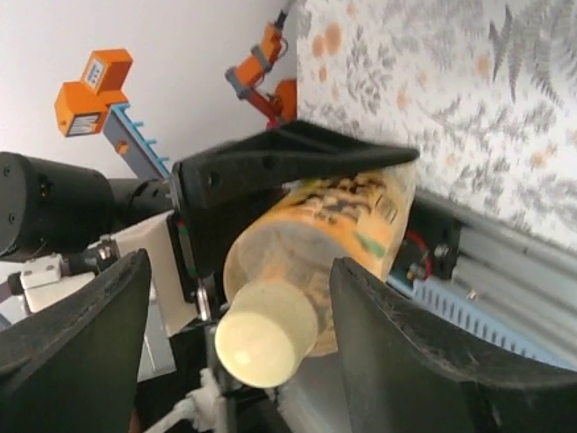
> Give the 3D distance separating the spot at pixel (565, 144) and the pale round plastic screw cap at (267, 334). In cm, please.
32.7 cm
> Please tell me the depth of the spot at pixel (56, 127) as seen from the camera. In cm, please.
71.2 cm
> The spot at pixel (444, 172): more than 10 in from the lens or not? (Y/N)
Y
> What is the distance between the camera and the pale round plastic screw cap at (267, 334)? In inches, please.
7.1 in
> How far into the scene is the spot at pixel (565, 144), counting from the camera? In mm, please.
407 mm
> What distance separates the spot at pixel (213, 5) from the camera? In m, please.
0.753 m
